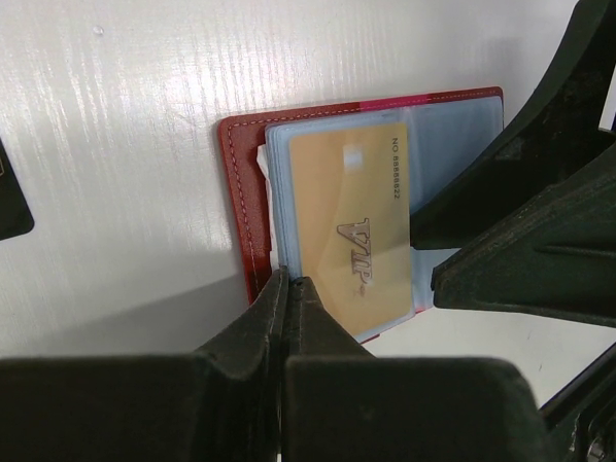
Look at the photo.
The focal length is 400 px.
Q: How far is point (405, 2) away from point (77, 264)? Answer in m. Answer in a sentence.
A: Between point (405, 2) and point (77, 264), the distance is 0.162 meters.
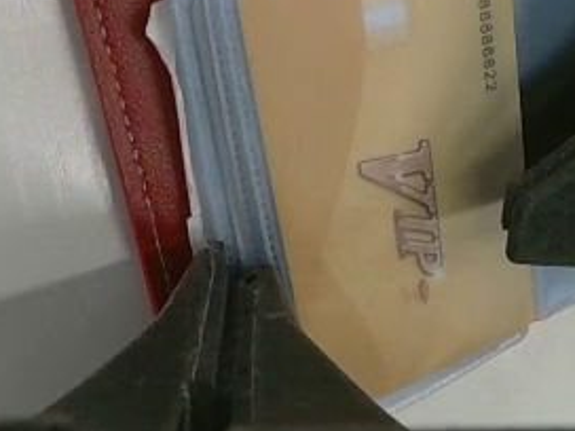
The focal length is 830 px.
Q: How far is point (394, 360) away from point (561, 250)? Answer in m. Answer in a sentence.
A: Between point (394, 360) and point (561, 250), the distance is 0.039 meters.
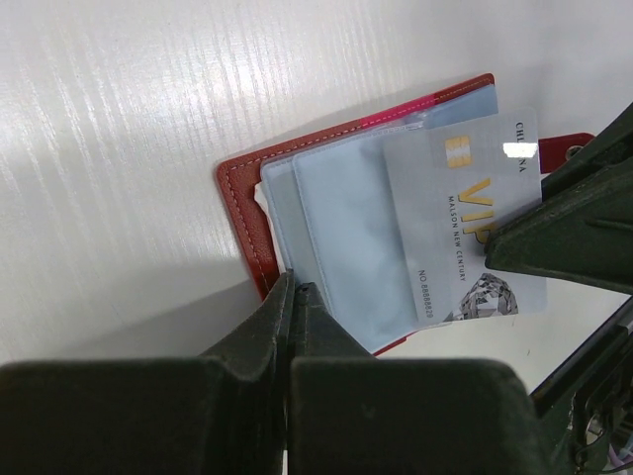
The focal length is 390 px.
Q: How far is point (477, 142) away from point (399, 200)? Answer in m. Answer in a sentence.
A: Between point (477, 142) and point (399, 200), the distance is 0.035 meters.
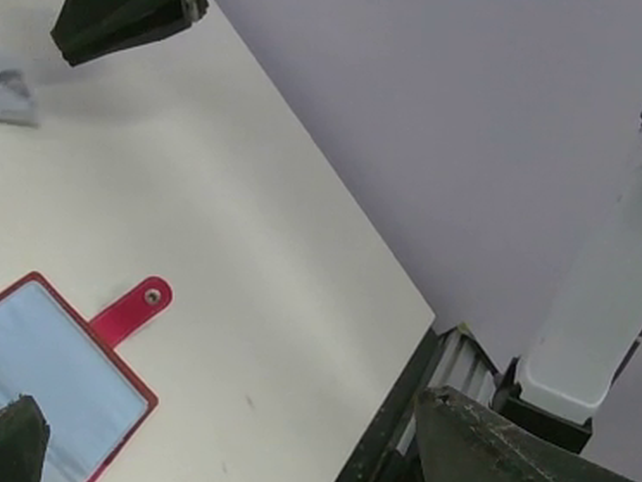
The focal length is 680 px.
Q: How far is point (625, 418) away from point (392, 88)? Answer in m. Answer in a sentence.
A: Between point (625, 418) and point (392, 88), the distance is 0.458 meters.
